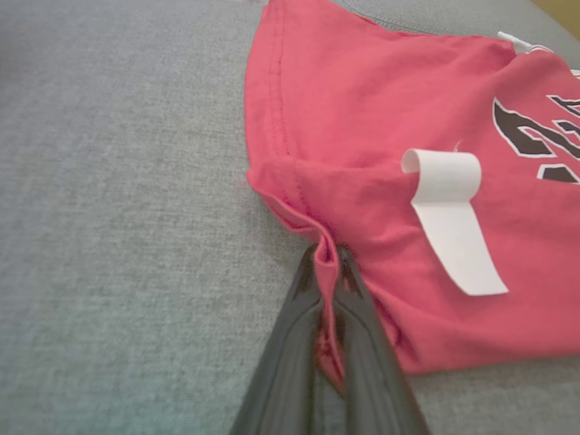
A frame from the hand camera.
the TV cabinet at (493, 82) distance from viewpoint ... Not in view.
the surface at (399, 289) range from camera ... 9.2 cm.
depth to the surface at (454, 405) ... 7.5 cm.
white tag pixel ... (450, 223)
